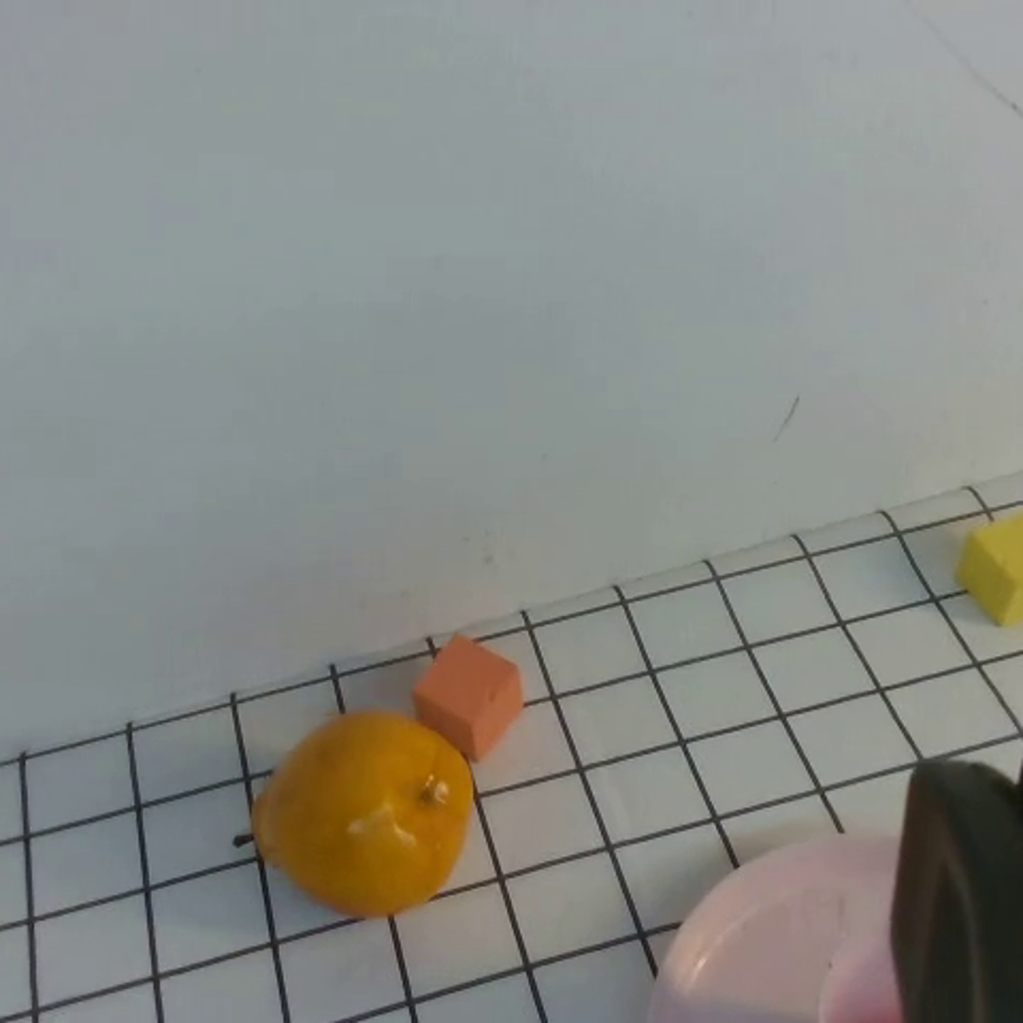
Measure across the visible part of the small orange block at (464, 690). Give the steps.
Actual span: about 4.5 cm
Edge pixels: (430, 665), (508, 724)
Span in pixels = sqrt((508 - 430)^2 + (724 - 665)^2) = 98 px
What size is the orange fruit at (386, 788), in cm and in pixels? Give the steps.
Actual span: about 7.9 cm
Edge pixels: (312, 896), (427, 730)
Span in pixels = sqrt((427 - 312)^2 + (896 - 730)^2) = 202 px
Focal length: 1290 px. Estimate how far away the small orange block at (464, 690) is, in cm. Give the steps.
Depth = focal length * actual span / span in pixels = 1290 * 4.5 / 98 = 59.2 cm
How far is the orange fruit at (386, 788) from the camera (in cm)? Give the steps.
Depth = focal length * actual span / span in pixels = 1290 * 7.9 / 202 = 50.5 cm
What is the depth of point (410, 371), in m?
0.485
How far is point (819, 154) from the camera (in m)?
0.478
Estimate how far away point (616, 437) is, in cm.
55.5
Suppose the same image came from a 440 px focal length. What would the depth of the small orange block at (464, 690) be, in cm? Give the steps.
Depth = focal length * actual span / span in pixels = 440 * 4.5 / 98 = 20.2 cm
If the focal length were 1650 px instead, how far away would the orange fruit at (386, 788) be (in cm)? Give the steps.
Depth = focal length * actual span / span in pixels = 1650 * 7.9 / 202 = 64.5 cm
